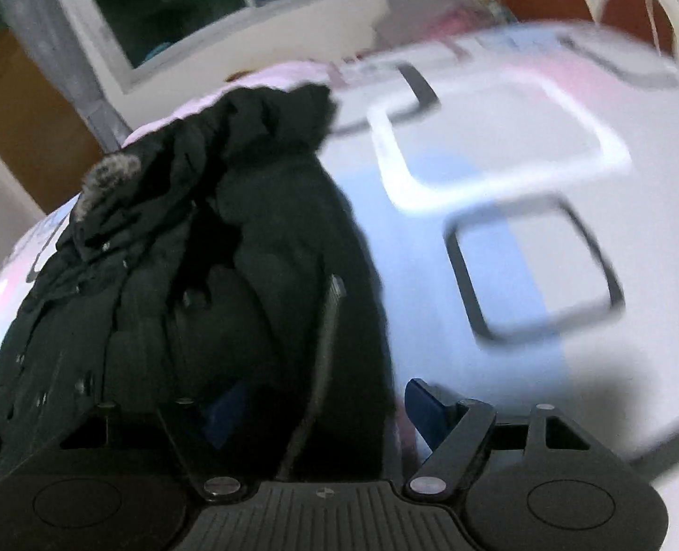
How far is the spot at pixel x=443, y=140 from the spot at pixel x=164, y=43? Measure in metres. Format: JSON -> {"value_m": 1.936}
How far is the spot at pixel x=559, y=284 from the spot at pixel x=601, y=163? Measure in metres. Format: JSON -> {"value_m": 0.168}
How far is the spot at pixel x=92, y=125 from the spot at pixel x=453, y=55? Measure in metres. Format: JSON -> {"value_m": 2.085}
